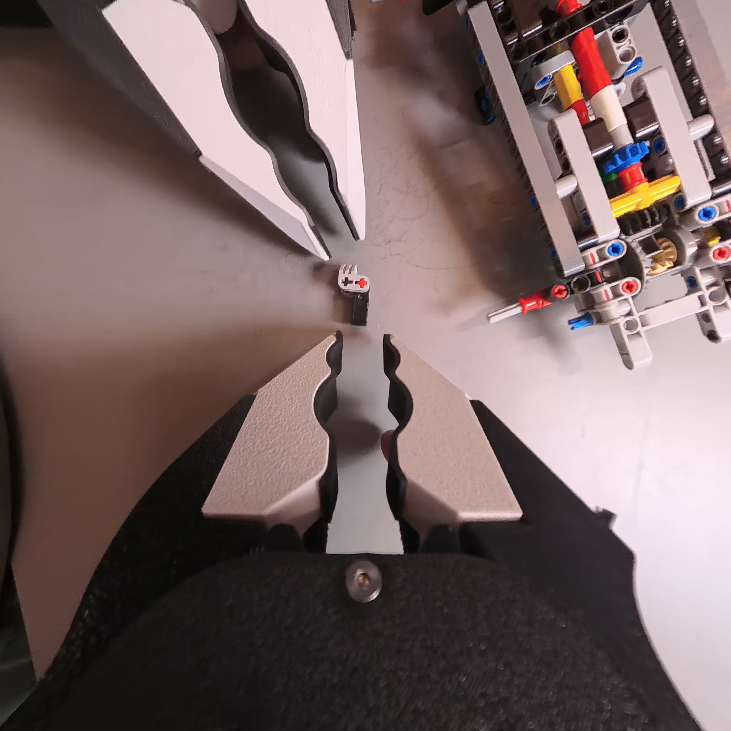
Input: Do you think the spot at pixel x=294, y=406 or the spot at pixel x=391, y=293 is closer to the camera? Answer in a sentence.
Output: Between the spot at pixel x=391, y=293 and the spot at pixel x=294, y=406, the nearer to the camera turns out to be the spot at pixel x=294, y=406.
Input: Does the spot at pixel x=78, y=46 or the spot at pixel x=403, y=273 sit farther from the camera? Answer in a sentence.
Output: Comparing the spot at pixel x=403, y=273 and the spot at pixel x=78, y=46, the more distant object is the spot at pixel x=403, y=273.
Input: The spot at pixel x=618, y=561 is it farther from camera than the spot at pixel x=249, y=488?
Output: Yes.
